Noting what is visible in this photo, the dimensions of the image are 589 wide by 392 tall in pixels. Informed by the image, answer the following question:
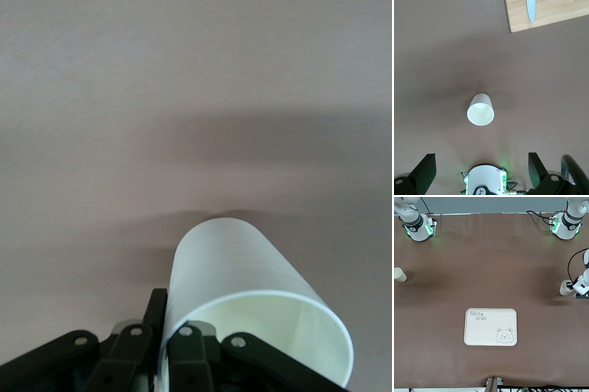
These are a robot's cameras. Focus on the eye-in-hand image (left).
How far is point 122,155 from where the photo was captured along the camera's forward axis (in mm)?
194

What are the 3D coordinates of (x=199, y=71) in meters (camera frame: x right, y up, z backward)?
(0.002, 0.071, -0.181)

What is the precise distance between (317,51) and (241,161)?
74mm

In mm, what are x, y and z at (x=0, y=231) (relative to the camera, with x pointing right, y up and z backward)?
(-130, -24, -206)

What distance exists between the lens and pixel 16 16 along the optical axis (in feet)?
0.561

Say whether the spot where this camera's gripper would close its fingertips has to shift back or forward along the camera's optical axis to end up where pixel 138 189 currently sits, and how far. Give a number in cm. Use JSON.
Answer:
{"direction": "forward", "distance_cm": 3.6}

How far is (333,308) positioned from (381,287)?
3.6 centimetres

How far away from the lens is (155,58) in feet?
0.585

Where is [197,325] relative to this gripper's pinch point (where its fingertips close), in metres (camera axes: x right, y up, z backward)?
(0.015, 0.012, 0.036)

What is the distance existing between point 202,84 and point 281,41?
49mm

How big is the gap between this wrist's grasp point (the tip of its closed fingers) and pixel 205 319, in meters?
0.034

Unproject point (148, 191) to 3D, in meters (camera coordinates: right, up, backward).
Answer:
(-0.030, 0.003, -0.200)

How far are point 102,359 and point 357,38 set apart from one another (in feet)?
0.654

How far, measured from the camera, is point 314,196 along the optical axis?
0.203 m

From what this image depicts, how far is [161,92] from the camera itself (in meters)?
0.184

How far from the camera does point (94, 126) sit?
18.8 cm

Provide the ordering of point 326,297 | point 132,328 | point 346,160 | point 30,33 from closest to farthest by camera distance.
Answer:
1. point 132,328
2. point 30,33
3. point 346,160
4. point 326,297

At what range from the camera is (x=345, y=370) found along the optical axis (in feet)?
0.397

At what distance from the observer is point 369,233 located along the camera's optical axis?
21.0 cm

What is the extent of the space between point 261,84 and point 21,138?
14.7 centimetres

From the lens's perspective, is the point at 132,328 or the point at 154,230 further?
the point at 154,230

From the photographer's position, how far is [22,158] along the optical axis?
0.633 ft

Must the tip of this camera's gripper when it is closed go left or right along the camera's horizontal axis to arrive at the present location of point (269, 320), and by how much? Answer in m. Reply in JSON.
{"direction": "right", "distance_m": 0.054}

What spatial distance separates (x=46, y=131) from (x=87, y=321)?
137 millimetres

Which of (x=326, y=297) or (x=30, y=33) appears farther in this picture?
(x=326, y=297)

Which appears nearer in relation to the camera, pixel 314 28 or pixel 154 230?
pixel 314 28

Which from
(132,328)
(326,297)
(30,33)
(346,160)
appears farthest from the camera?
(326,297)
